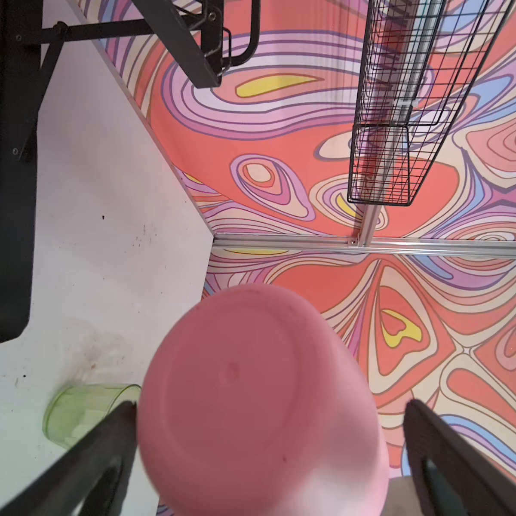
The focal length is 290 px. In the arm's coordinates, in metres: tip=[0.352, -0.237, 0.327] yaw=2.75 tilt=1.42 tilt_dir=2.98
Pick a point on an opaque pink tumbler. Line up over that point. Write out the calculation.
Opaque pink tumbler: at (215, 411)
Where the gripper would land: left of the image
Error right in the image ≈ -0.017 m (measured parallel to the ground, though from here the point appears right of the landing spot)
Error up in the image ≈ 0.017 m
Image right, in the arm's axes = (cos(yaw), sin(yaw)) = (cos(2.75), sin(2.75)) = (-0.924, 0.382)
Image up, in the arm's axes = (-sin(yaw), cos(yaw)) = (-0.382, -0.924)
Move = error right * image right + error up * image up = -0.017 * (-0.924, 0.382) + 0.017 * (-0.382, -0.924) = (0.009, -0.022) m
Target = tip + move = (0.352, -0.237) + (0.009, -0.022) = (0.361, -0.259) m
Length of the move = sqrt(0.009^2 + (-0.022)^2) = 0.024 m
Already lined up (within 0.02 m)? 0.024 >= 0.02, so no
